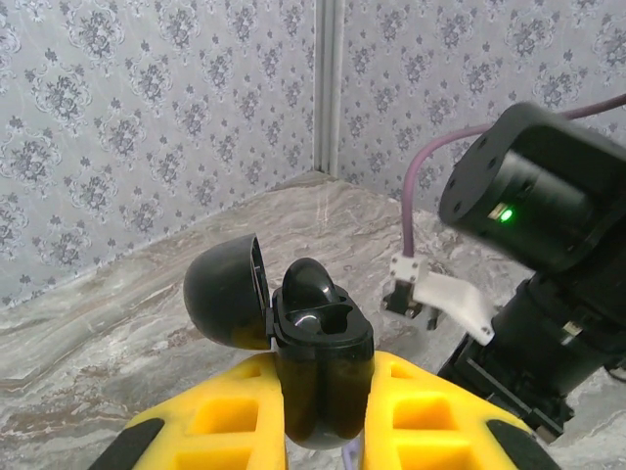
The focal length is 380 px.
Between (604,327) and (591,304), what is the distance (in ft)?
0.052

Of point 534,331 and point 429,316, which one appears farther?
point 429,316

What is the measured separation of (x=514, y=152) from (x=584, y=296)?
3.11 inches

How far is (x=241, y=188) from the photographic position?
748mm

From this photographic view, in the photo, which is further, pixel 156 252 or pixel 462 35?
pixel 462 35

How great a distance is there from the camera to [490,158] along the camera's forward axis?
173 mm

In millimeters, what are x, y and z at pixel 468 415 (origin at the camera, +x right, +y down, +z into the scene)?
(27, 31, 65)

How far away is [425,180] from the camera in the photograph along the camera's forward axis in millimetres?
774

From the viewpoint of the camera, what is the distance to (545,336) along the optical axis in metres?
0.195

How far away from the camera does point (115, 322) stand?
461mm

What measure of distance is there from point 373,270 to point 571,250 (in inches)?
15.36

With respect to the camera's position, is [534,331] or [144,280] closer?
[534,331]

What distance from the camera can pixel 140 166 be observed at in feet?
1.869

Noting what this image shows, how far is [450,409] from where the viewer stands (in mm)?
67

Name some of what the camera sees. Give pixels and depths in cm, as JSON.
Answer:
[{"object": "black charging case", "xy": [323, 363], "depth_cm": 7.4}]

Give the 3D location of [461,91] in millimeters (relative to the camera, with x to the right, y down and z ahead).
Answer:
(260, -249, 661)

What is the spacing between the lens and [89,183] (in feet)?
1.710

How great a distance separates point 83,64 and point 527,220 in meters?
0.516
